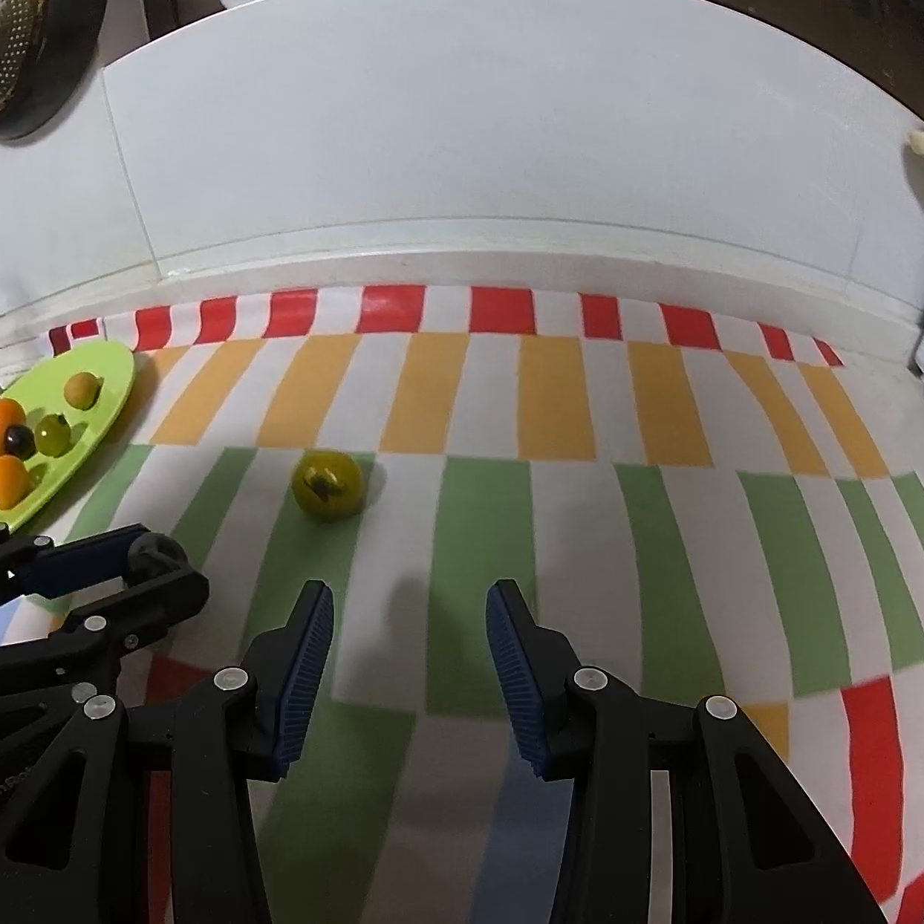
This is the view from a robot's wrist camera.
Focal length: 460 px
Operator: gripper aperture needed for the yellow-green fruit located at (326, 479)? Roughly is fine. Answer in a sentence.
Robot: Edge to edge, the yellow-green fruit located at (326, 479) spans 29 millimeters.
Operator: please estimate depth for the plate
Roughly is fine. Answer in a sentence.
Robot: The distance from the camera to the plate is 291 millimeters.
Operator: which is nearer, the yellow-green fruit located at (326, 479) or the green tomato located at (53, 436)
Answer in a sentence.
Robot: In this photo, of the yellow-green fruit located at (326, 479) and the green tomato located at (53, 436), the one closer to the camera is the yellow-green fruit.
